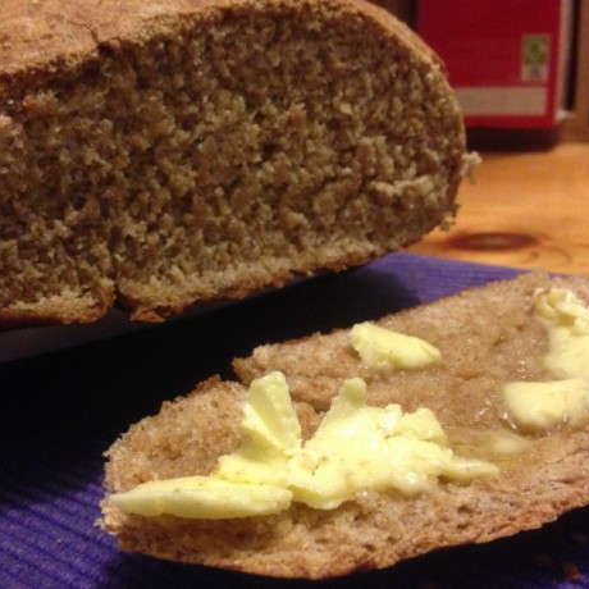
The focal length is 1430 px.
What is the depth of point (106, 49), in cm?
29.5
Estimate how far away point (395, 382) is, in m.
0.292
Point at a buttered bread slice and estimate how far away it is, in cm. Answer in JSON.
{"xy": [398, 434], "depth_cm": 26.0}
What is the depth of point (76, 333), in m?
0.313
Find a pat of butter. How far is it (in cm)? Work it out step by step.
Location: (314, 461)
Edge pixels: (110, 496), (491, 465)
Size in the image = √((491 − 110)² + (496 − 465)²) = 382 px
True size ≈ 6.7 cm
Distance = focal length × true size ÷ size in the image = 1430 × 6.7 ÷ 382 = 25.1 cm
